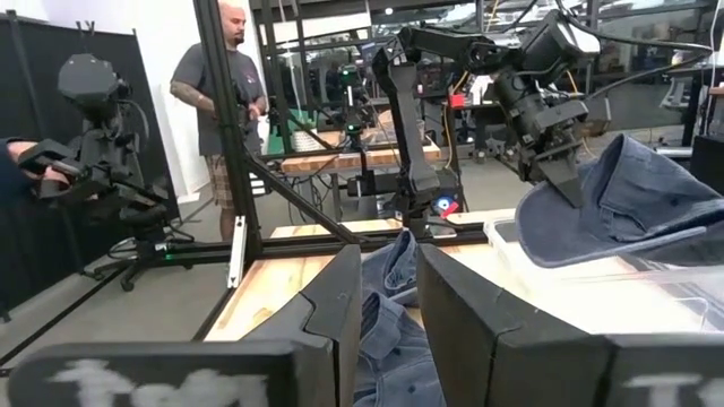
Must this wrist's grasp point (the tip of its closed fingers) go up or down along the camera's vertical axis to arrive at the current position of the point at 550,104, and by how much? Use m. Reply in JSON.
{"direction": "up", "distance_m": 0.143}

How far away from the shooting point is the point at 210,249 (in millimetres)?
868

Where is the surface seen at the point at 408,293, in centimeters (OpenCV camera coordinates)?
(7.3, 13.4, 55.1)

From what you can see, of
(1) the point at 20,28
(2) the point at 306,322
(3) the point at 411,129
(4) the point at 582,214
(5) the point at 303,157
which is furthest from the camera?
(1) the point at 20,28

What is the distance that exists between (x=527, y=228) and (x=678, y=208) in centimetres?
15.8

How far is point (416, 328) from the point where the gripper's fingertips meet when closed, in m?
0.433

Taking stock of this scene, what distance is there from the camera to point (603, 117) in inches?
18.01

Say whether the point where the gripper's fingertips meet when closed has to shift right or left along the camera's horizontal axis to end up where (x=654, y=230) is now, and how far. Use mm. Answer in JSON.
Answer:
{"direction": "right", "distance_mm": 316}

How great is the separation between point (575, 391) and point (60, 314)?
9.775 ft

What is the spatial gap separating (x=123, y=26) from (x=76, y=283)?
7.294ft

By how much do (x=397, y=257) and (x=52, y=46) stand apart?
125.59 inches

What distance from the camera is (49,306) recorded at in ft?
7.688

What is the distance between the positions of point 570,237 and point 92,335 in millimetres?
2483

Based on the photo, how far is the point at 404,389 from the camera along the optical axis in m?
0.428

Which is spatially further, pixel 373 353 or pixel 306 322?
pixel 373 353

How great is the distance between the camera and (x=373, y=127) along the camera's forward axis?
204.5 cm

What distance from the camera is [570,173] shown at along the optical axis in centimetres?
44.3

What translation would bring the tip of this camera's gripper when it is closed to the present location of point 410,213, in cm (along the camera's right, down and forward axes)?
(9.5, 0.1, 67.7)

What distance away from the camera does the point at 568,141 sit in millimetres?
435

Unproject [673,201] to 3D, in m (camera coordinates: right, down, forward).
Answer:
(0.353, -0.002, 0.410)

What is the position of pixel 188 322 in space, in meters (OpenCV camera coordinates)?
(-0.978, 0.678, 2.089)

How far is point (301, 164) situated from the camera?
74.67 inches

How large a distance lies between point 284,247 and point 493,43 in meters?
0.603

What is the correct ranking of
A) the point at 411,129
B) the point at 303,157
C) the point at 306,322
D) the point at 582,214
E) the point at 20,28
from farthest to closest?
the point at 20,28, the point at 303,157, the point at 411,129, the point at 582,214, the point at 306,322

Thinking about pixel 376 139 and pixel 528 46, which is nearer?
pixel 528 46

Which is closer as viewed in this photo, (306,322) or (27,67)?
(306,322)

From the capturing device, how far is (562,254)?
0.418m
